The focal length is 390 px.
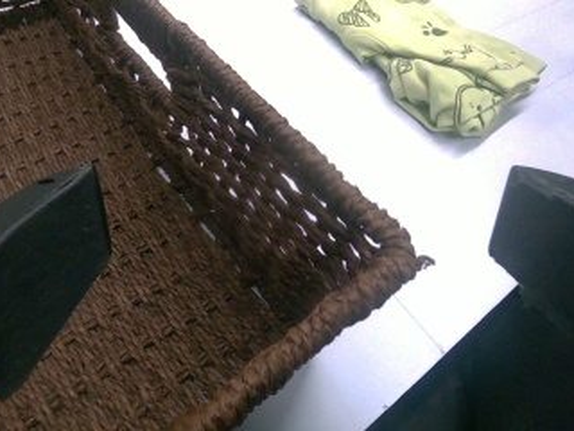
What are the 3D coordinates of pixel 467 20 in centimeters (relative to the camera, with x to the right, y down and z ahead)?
(20.5, -22.2, 45.0)

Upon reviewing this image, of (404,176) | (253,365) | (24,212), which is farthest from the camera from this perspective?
(404,176)

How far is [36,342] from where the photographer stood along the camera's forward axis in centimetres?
6.6

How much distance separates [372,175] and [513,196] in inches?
8.61

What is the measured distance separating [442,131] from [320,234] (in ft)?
0.773

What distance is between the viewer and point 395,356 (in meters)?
0.223

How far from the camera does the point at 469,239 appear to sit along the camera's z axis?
27.9cm

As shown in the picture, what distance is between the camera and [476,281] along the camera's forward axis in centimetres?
26.1

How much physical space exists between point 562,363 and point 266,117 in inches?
9.86

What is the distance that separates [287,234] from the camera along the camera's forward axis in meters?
0.168

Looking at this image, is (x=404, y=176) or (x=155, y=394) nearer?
(x=155, y=394)

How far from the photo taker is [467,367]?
24.2cm

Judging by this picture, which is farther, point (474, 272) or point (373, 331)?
point (474, 272)

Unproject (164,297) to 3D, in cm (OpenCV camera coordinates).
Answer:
(-7.0, 4.6, 21.8)

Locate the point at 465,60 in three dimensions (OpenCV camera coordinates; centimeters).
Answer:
(15.3, -13.4, 34.0)

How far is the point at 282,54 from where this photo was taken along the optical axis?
362mm

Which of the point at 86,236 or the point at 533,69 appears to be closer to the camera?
the point at 86,236

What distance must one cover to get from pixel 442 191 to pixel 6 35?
0.374m

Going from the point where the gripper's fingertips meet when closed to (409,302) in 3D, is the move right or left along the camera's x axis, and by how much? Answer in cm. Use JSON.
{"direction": "right", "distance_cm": 7.5}

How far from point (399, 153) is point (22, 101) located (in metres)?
0.288

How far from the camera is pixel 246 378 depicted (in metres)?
0.091

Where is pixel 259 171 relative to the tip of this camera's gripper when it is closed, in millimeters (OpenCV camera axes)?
(-13, -14, 59)

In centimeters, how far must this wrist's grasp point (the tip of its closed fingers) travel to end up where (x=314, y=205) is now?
3.8

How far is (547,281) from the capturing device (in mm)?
76

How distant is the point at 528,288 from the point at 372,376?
6.04 inches

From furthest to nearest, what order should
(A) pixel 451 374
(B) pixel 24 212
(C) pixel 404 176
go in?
1. (C) pixel 404 176
2. (A) pixel 451 374
3. (B) pixel 24 212

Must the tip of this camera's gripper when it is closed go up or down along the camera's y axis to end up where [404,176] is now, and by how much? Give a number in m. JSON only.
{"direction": "up", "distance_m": 0.025}
